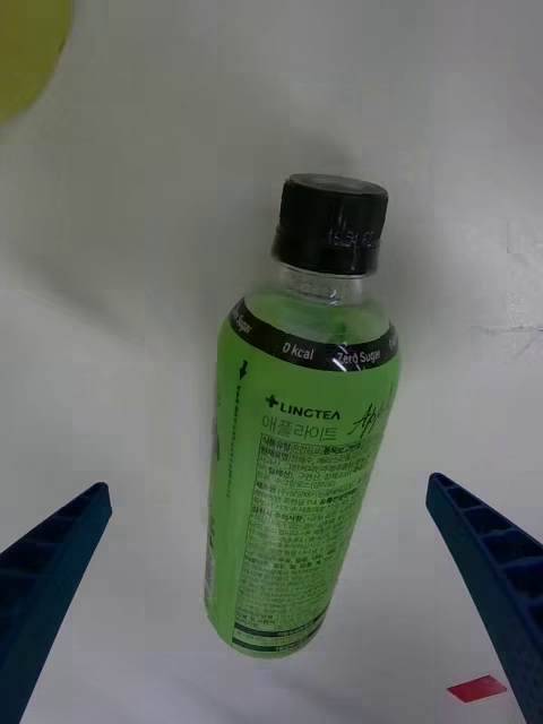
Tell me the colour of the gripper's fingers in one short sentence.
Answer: The gripper's fingers are dark blue.
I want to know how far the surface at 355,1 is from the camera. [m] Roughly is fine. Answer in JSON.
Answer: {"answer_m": 0.13}
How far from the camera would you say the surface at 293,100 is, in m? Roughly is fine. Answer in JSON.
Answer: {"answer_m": 0.14}
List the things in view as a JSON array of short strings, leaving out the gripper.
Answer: ["bottle", "yellow rounded object", "small red piece", "white surface"]
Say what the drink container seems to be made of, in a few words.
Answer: Plastic, with a printed label
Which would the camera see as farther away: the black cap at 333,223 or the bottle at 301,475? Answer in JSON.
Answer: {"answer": "bottle"}
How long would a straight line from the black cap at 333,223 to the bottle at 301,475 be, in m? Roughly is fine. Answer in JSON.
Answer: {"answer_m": 0.08}
